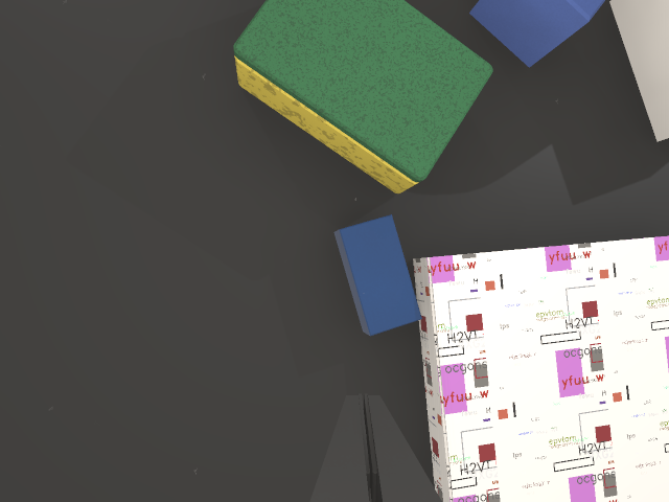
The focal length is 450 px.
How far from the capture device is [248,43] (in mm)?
171

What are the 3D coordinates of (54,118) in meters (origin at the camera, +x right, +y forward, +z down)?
(-0.118, 0.191, -0.056)

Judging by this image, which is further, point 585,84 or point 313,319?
point 585,84

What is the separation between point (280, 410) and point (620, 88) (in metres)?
0.232

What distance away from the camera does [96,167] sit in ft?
0.633

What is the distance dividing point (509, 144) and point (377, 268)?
0.094 meters

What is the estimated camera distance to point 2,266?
0.186 meters

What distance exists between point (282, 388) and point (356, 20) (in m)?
0.156

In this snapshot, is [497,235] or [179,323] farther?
[497,235]

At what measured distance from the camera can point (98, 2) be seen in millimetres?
196

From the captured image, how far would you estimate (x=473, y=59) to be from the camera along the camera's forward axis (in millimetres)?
184

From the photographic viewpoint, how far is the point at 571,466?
0.199 meters

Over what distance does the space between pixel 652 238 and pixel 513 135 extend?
7.9 centimetres

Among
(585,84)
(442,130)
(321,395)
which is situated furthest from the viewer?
(585,84)

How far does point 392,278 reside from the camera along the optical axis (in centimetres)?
19.4

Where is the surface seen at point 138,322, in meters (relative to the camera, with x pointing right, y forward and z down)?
(-0.083, 0.193, 0.030)

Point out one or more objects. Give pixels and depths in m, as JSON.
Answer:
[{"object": "book", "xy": [548, 372], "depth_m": 0.199}, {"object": "block", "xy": [377, 275], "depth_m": 0.193}, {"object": "sponge", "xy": [363, 80], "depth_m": 0.177}]

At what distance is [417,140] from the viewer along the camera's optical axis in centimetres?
17.9
